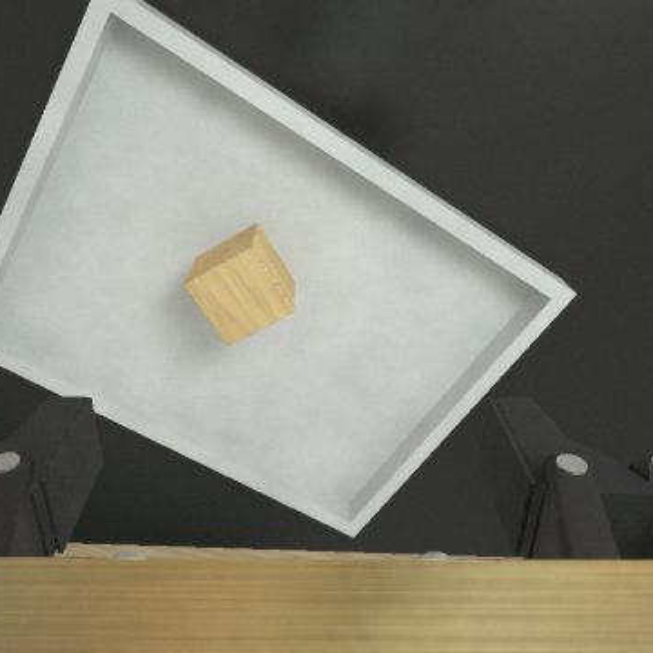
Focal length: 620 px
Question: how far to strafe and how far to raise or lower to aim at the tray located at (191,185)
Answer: Left: 4.5 cm, then up: 1.0 cm

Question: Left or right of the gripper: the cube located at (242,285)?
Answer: Left

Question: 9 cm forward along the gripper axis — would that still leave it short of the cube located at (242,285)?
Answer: Yes

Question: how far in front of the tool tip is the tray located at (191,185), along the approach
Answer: 16.5 cm

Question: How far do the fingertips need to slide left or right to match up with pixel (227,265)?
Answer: Left: 2.7 cm

